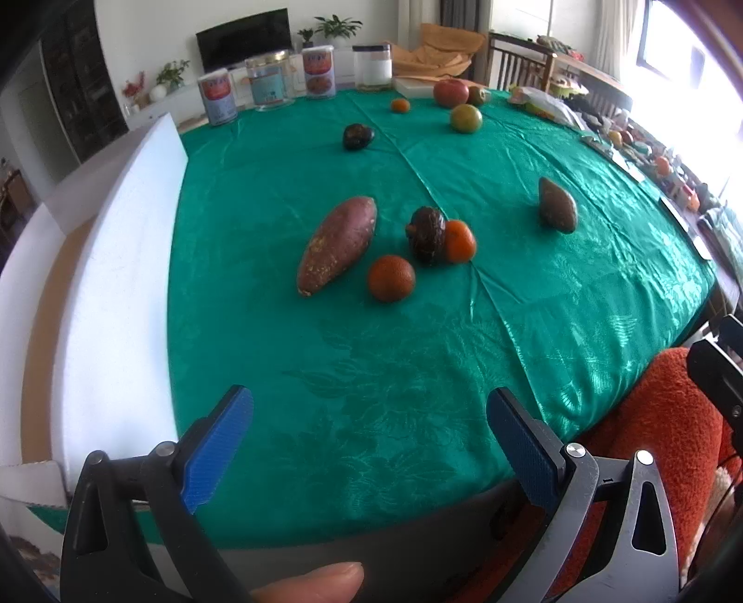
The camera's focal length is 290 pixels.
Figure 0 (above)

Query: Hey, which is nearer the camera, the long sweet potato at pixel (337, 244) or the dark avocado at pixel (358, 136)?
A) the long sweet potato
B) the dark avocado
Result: A) the long sweet potato
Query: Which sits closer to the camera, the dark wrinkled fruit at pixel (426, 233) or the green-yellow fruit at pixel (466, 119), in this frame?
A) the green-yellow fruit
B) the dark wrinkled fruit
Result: B) the dark wrinkled fruit
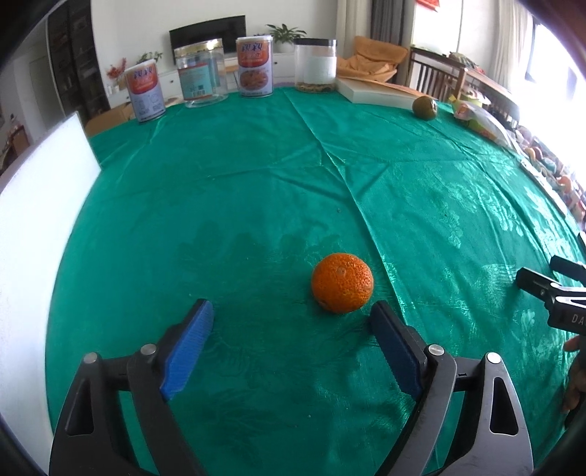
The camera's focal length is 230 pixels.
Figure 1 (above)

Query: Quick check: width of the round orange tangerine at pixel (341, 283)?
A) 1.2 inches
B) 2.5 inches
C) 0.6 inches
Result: A) 1.2 inches
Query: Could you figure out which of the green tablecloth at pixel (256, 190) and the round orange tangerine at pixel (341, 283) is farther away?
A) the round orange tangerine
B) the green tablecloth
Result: B) the green tablecloth
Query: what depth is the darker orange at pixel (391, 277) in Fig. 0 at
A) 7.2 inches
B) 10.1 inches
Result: A) 7.2 inches
